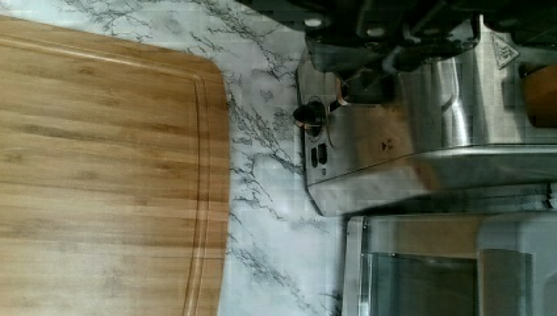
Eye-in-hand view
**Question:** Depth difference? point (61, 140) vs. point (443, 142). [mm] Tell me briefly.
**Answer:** Roughly 78 millimetres.

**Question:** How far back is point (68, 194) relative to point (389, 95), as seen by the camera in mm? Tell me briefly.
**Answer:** Roughly 50 millimetres farther from the camera.

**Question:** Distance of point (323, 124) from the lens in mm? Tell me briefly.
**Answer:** The depth is 321 millimetres.

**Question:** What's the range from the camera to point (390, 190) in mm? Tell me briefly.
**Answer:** Looks like 254 millimetres.

